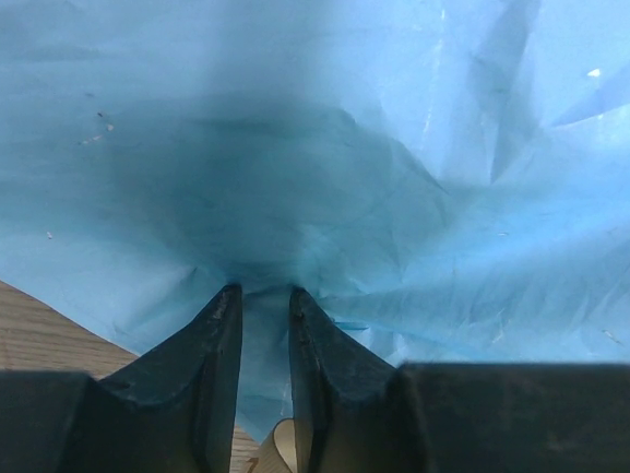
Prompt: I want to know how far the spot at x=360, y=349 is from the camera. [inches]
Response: That's 3.7 in.

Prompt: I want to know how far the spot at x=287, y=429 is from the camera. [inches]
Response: That's 6.5 in.

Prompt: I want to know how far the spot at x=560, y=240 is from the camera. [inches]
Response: That's 6.5 in.

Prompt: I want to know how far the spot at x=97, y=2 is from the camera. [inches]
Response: That's 4.1 in.

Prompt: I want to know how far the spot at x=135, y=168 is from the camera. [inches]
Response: That's 4.7 in.

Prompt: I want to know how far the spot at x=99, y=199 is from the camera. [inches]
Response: That's 4.7 in.

